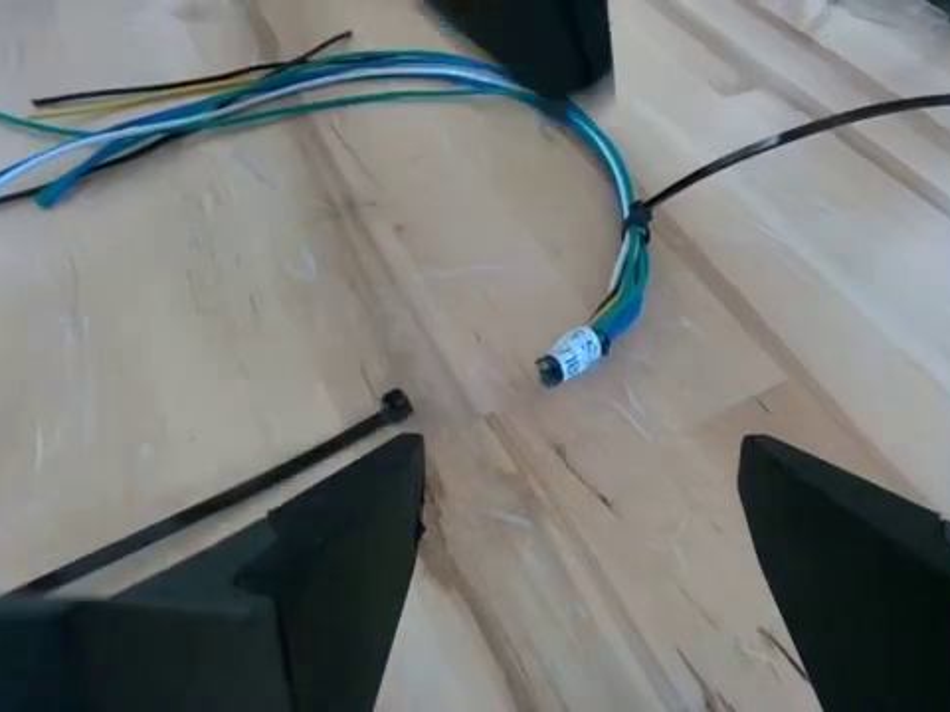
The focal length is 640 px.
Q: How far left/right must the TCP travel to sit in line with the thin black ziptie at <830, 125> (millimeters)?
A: Right by 128 mm
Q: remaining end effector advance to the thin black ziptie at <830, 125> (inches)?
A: 9 in
